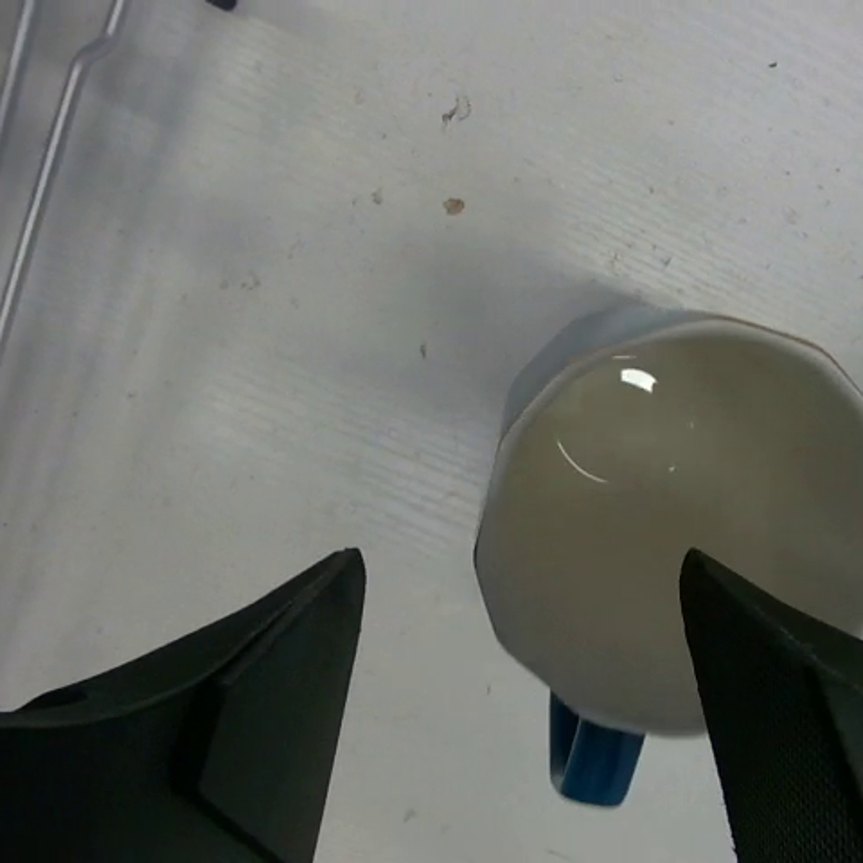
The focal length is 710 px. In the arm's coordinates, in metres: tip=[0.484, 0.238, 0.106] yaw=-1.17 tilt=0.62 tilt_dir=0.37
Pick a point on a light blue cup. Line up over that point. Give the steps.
Light blue cup: at (597, 732)
Going straight down, the gripper lands at: (514, 527)
Error right in the image: about 0.018 m
Error up in the image: about -0.048 m
Image right, in the arm's axes = (cos(yaw), sin(yaw)) = (cos(-1.17), sin(-1.17)) = (0.390, -0.921)
Image up, in the arm's axes = (-sin(yaw), cos(yaw)) = (0.921, 0.390)
Move = error right * image right + error up * image up = 0.018 * (0.390, -0.921) + (-0.048) * (0.921, 0.390) = (-0.037, -0.035) m
Goal = tip + move = (0.484, 0.238) + (-0.037, -0.035) = (0.447, 0.203) m
Distance to move = sqrt((-0.037)^2 + (-0.035)^2) = 0.051 m
Lined up before moving (within 0.02 m)? 0.051 >= 0.02, so no
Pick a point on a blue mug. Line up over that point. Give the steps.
Blue mug: at (669, 432)
Going straight down, the gripper lands at: (514, 527)
Error right in the image: about 0.052 m
Error up in the image: about -0.001 m
Image right, in the arm's axes = (cos(yaw), sin(yaw)) = (cos(-1.17), sin(-1.17)) = (0.390, -0.921)
Image up, in the arm's axes = (-sin(yaw), cos(yaw)) = (0.921, 0.390)
Move = error right * image right + error up * image up = 0.052 * (0.390, -0.921) + (-0.001) * (0.921, 0.390) = (0.019, -0.048) m
Goal = tip + move = (0.484, 0.238) + (0.019, -0.048) = (0.503, 0.190) m
Distance to move = sqrt(0.019^2 + (-0.048)^2) = 0.052 m
Lined up before moving (within 0.02 m)? 0.052 >= 0.02, so no
